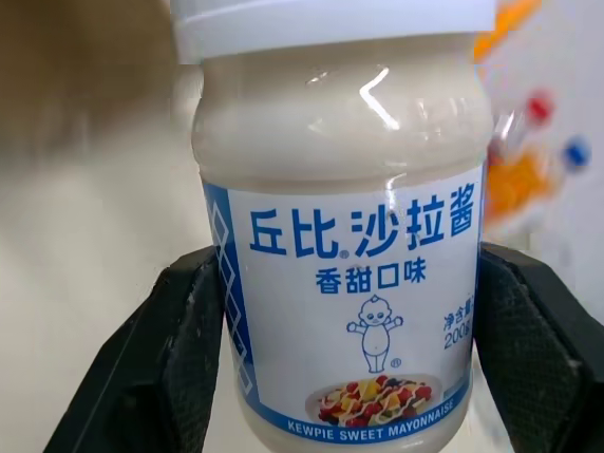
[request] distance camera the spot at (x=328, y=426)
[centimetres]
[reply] 8.2 centimetres.
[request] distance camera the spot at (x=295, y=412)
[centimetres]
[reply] 8.4 centimetres.
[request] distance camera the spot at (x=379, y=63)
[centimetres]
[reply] 6.2 centimetres.
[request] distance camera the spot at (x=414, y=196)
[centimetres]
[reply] 6.7 centimetres.
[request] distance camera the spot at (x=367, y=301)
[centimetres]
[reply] 7.2 centimetres.
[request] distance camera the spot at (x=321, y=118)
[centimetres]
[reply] 6.3 centimetres.
